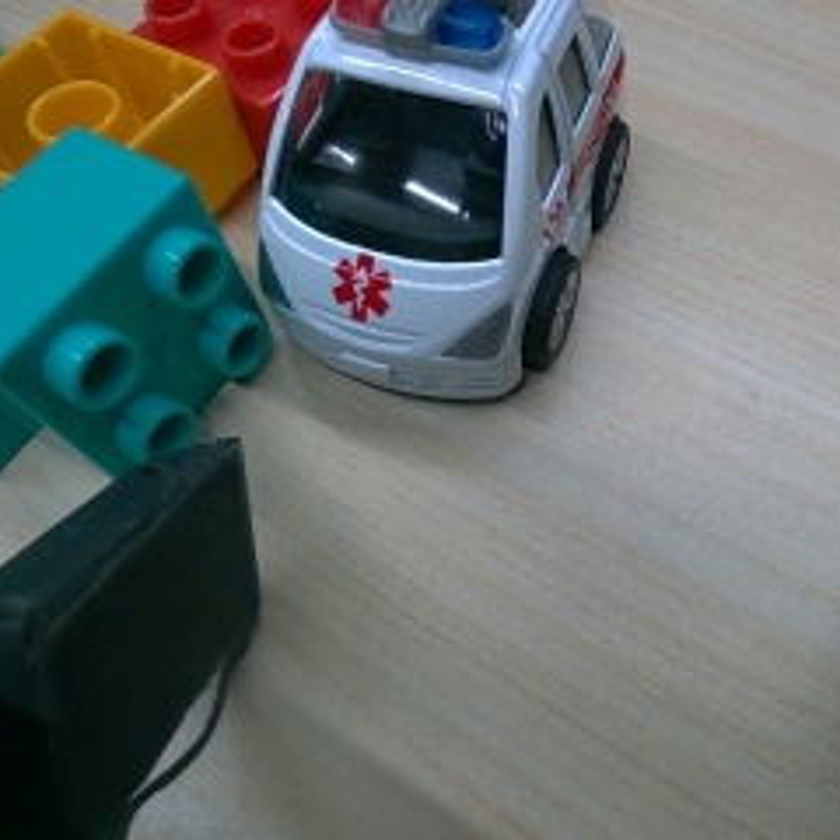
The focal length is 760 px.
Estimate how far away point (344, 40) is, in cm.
9.1
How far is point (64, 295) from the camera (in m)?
0.083
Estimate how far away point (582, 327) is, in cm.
11.8
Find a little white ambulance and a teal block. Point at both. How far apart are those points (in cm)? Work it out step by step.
Little white ambulance: pixel (453, 141), depth ≈ 9.3 cm
Teal block: pixel (82, 295), depth ≈ 8.4 cm
Difference across the image ≈ 4.5 cm
Depth difference = 9.3 - 8.4 = 0.9 cm
Straight-line distance = sqrt(difference across the image^2 + depth difference^2) = sqrt(4.5^2 + 0.9^2) = 4.6 cm
